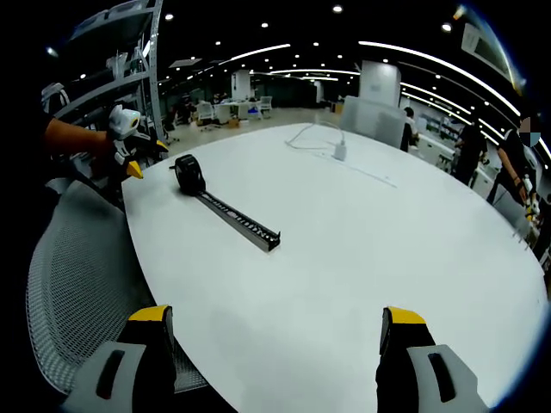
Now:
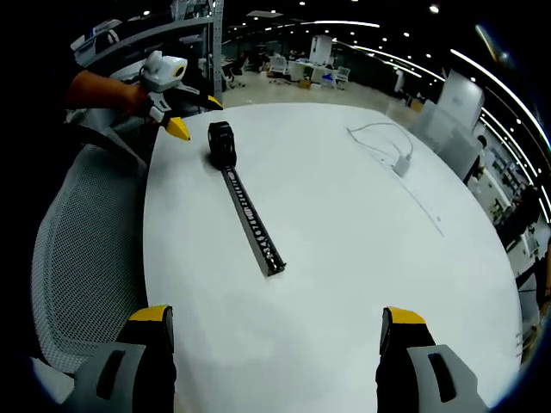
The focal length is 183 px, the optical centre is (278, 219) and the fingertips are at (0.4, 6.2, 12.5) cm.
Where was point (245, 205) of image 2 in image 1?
[227, 210]
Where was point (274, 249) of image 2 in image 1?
[265, 229]
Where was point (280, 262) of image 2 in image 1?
[274, 235]
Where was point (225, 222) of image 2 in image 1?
[212, 229]
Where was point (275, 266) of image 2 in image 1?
[271, 239]
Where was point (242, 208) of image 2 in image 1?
[225, 213]
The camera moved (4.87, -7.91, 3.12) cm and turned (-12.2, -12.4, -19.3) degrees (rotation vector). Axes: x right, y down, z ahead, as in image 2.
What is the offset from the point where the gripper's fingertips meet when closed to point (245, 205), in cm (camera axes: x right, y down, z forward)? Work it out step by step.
In image 1: (227, 210)
Lens distortion: small
With the camera's turn undone = (227, 210) rotated by (12.2, 12.4, 19.3) degrees = (278, 161)
Parallax in y = 161 - 205 = -44 px
Pixels from centre = 161 - 219 = -58 px
Depth = (focal length × move down - pixels from centre × move ahead) / parallax = (183 × (-7.91) - (-58) × 3.12) / (-44) = (-1447.53 - (-180.96)) / (-44) = -1266.57 / (-44) = 28.8 cm
Right of the camera = (x - centre x) × depth / focal length = (245 - 278) × 28.8 / 183 = -5.2 cm
Down from the camera = (y - centre y) × depth / focal length = (205 - 219) × 28.8 / 183 = -2.2 cm
Offset = (right, down, depth) - fingertips = (-5.2, -2.2, 28.8) - (0.4, 6.2, 12.5) = (-5.6, -8.4, 16.3) cm
Would the fingertips close on that exact spot? no
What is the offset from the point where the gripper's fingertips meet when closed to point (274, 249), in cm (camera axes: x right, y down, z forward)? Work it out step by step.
In image 1: (265, 229)
Lens distortion: small
With the camera's turn undone = (265, 229) rotated by (12.2, 12.4, 19.3) degrees = (308, 192)
Parallax in y = 192 - 249 = -57 px
Pixels from centre = 192 - 219 = -27 px
Depth = (focal length × move down - pixels from centre × move ahead) / parallax = (183 × (-7.91) - (-27) × 3.12) / (-57) = (-1447.53 - (-84.24)) / (-57) = -1363.29 / (-57) = 23.9 cm
Right of the camera ≈ -0.5 cm
Down from the camera ≈ 4.1 cm
Offset = (right, down, depth) - fingertips = (-0.5, 4.1, 23.9) - (0.4, 6.2, 12.5) = (-0.9, -2.1, 11.4) cm
Would the fingertips close on that exact spot? no
